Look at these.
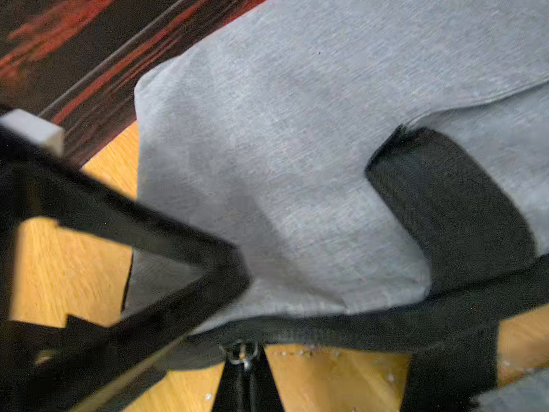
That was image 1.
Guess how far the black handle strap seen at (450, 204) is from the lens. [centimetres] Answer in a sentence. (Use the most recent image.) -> The camera is separated from the black handle strap seen at (450, 204) by 11.8 centimeters.
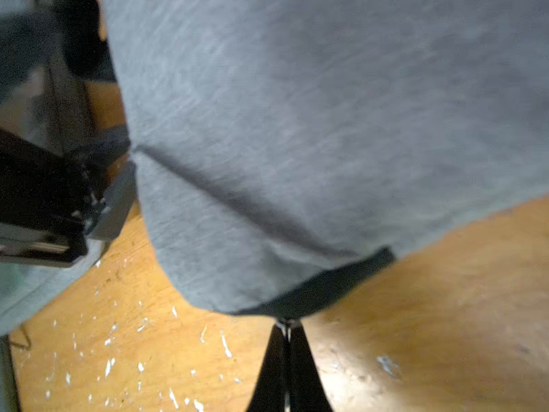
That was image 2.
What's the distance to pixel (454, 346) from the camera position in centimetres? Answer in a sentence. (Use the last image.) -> The camera depth at pixel (454, 346) is 8.8 centimeters.
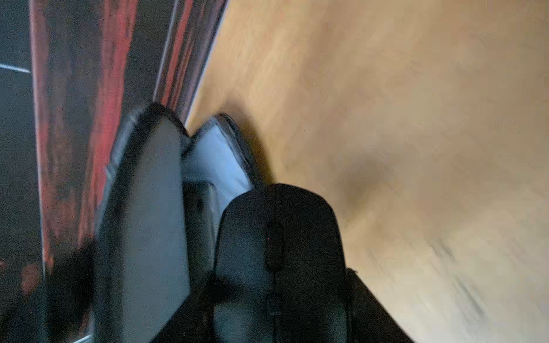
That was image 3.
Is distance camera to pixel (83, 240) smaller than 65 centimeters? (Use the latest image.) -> yes
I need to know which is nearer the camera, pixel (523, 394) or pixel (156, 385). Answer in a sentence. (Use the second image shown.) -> Of pixel (523, 394) and pixel (156, 385), the shallower in depth is pixel (523, 394).
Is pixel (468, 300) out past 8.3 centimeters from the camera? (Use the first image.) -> yes
